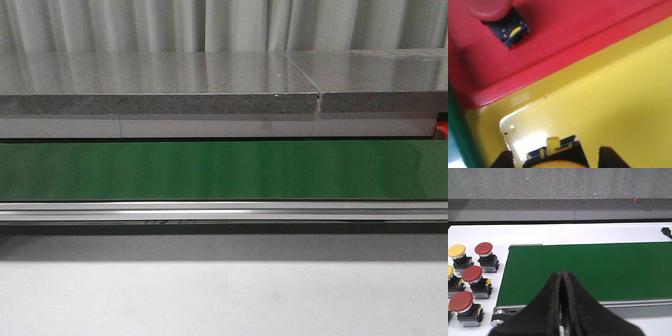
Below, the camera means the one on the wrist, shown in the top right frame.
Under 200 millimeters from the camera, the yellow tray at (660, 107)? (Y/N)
N

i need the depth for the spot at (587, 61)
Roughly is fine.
The depth is 259 millimeters.

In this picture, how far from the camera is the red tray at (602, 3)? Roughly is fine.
Its depth is about 294 millimeters.

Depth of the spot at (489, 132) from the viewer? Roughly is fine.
About 251 millimeters.

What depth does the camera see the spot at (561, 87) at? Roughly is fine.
277 millimeters or so.

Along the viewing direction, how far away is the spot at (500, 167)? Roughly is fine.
The depth is 97 millimeters.

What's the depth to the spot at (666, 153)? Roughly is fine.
It's 267 millimeters away.

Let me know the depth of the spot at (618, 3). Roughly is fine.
I'd estimate 293 millimeters.

